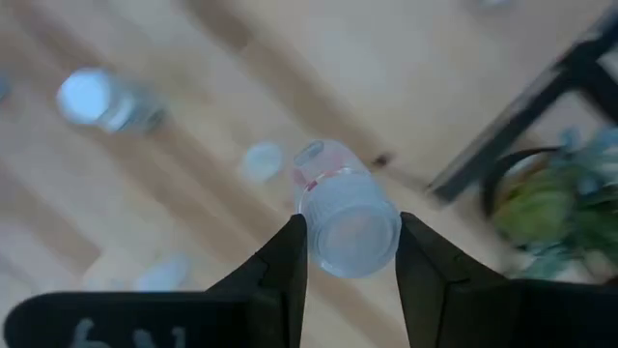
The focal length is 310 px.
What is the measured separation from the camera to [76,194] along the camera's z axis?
0.359 metres

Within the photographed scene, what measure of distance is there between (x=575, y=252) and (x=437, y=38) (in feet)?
0.788

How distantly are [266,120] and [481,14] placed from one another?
248 millimetres

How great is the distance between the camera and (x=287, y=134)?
0.342 meters

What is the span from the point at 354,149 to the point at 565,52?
23.8 centimetres

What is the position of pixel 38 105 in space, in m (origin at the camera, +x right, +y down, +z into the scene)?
(-0.305, -0.077, 0.346)

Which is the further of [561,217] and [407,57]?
[407,57]

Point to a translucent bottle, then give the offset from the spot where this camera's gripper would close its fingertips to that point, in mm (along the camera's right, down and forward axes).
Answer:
(347, 221), offset (1, -3, -6)

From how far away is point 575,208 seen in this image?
0.840 feet

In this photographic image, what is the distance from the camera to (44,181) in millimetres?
357

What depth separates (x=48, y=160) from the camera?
35.4cm

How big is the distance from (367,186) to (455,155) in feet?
0.883

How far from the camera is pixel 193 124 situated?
1.128 ft

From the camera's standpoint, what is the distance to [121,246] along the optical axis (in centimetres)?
36.6

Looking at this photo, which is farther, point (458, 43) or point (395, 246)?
point (458, 43)

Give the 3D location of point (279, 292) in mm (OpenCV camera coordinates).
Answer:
(-7, 24, 63)

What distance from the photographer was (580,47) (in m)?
0.152

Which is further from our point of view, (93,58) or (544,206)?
(93,58)
